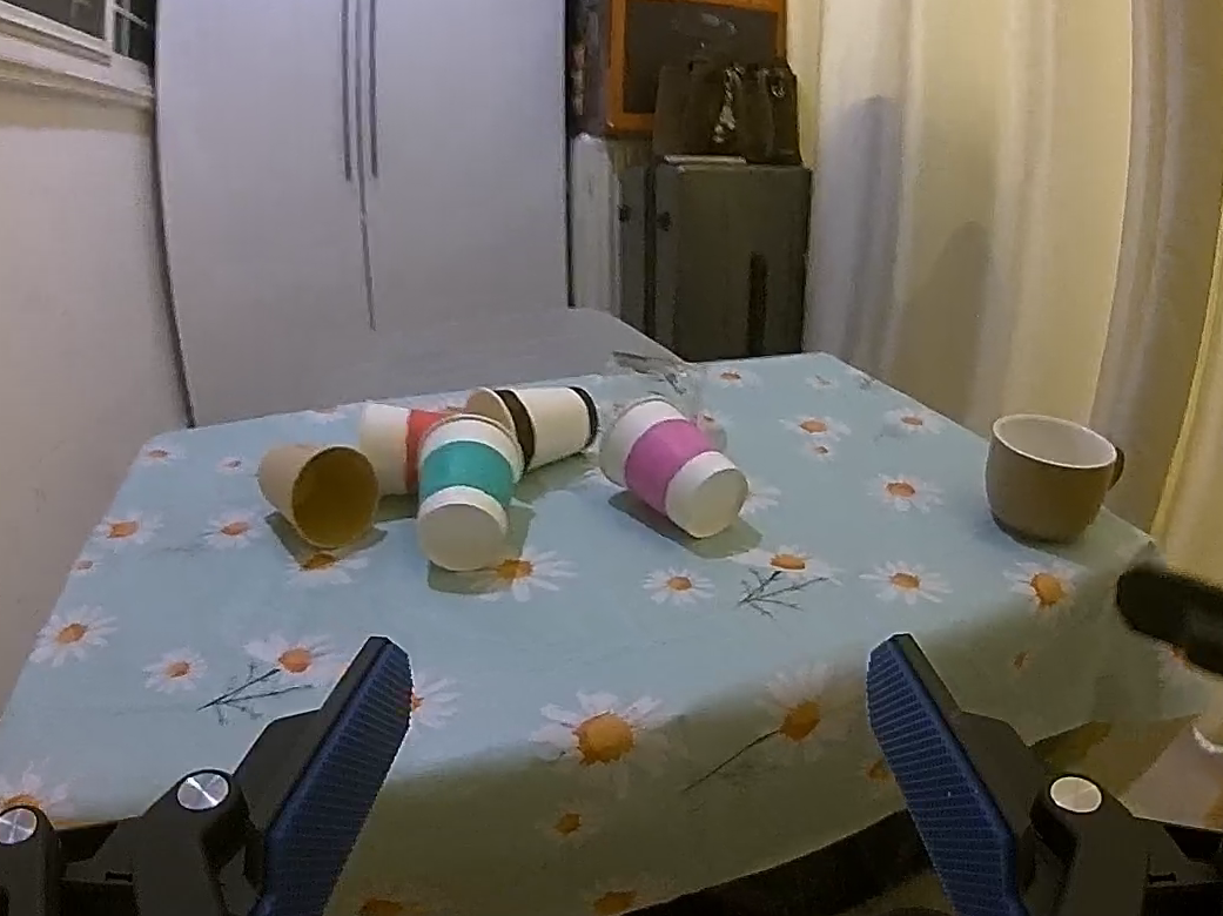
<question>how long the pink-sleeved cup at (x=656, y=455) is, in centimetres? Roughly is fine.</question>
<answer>approximately 11 centimetres</answer>
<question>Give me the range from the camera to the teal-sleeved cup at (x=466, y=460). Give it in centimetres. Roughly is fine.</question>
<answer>approximately 45 centimetres</answer>
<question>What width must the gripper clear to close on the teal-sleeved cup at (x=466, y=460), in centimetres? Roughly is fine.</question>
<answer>approximately 6 centimetres</answer>
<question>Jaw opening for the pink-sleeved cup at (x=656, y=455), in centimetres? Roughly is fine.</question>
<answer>approximately 6 centimetres</answer>
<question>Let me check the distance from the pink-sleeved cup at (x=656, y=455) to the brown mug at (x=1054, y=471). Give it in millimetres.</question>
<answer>approximately 273 millimetres</answer>
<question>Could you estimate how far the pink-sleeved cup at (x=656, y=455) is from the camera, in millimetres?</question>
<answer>approximately 481 millimetres</answer>
